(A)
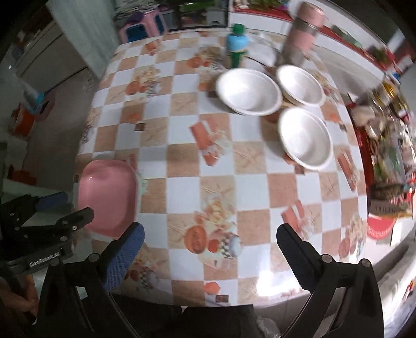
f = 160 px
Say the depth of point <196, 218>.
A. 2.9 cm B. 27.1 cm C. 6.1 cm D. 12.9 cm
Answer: B. 27.1 cm
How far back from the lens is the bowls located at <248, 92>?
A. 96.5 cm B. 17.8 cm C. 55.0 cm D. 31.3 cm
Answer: D. 31.3 cm
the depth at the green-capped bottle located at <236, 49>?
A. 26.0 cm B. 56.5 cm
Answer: A. 26.0 cm
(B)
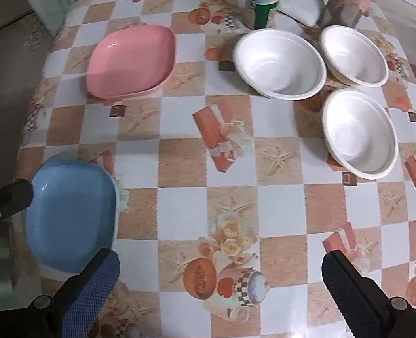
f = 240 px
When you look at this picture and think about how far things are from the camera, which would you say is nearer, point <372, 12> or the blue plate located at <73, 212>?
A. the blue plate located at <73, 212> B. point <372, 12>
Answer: A. the blue plate located at <73, 212>
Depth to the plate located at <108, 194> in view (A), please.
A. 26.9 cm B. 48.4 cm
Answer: A. 26.9 cm
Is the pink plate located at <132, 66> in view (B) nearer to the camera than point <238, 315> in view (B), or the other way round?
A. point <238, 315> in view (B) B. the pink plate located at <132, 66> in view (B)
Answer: A. point <238, 315> in view (B)
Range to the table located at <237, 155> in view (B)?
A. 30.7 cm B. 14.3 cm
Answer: A. 30.7 cm
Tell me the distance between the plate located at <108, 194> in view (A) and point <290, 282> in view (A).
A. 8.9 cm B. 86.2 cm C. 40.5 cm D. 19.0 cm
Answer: C. 40.5 cm
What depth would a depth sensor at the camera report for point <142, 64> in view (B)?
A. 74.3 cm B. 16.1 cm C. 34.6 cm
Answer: C. 34.6 cm
